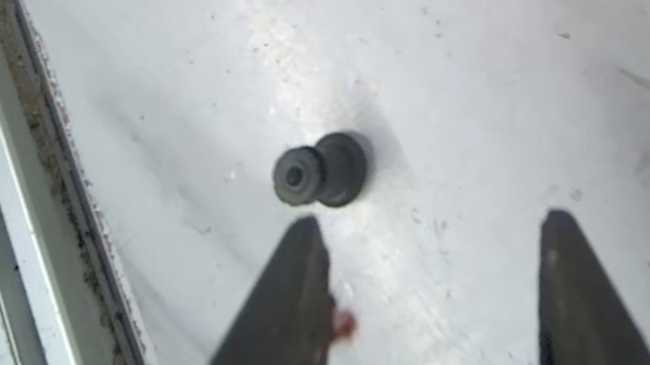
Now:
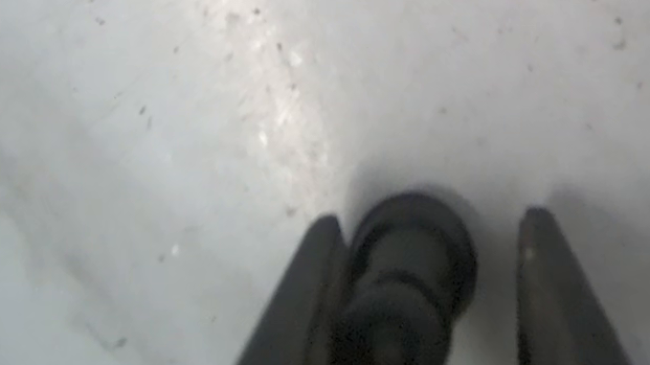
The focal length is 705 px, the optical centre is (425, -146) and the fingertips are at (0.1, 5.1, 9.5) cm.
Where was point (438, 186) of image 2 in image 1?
[357, 122]
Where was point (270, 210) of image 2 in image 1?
[277, 147]
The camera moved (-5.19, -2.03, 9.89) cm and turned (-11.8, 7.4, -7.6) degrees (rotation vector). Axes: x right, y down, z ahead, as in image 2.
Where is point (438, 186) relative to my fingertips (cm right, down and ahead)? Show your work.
Same point in image 1: (357, 122)
Lens distortion: small
Corrected for the turn = (357, 122) rotated by (11.8, -7.4, 7.6) degrees = (245, -46)
Shift in y = -46 − 186 = -232 px
Pixels from centre = -46 − (-146) = 100 px
Depth = (focal length × move down − pixels from centre × move ahead) ÷ shift = (705 × (-2.03) − 100 × 9.89) ÷ (-232) = (-1431.15 − 989) ÷ (-232) = -2420.15 ÷ (-232) = 10.4 cm
Right of the camera ≈ 0.2 cm
Down from the camera ≈ 4.6 cm
Offset = (right, down, depth) − fingertips = (0.2, 4.6, 10.4) − (0.1, 5.1, 9.5) = (0.1, -0.5, 0.9) cm
Between the fingers? maybe
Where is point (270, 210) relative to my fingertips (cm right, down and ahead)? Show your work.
Same point in image 1: (277, 147)
Lens distortion: small
Corrected for the turn = (277, 147) rotated by (11.8, -7.4, 7.6) degrees = (163, -31)
Shift in y = -31 − 210 = -241 px
Pixels from centre = -31 − (-146) = 115 px
Depth = (focal length × move down − pixels from centre × move ahead) ÷ shift = (705 × (-2.03) − 115 × 9.89) ÷ (-241) = (-1431.15 − 1137.35) ÷ (-241) = -2568.5 ÷ (-241) = 10.7 cm
Right of the camera ≈ -2.3 cm
Down from the camera ≈ 5.0 cm
Offset = (right, down, depth) − fingertips = (-2.3, 5.0, 10.7) − (0.1, 5.1, 9.5) = (-2.4, -0.1, 1.2) cm
Between the fingers? maybe
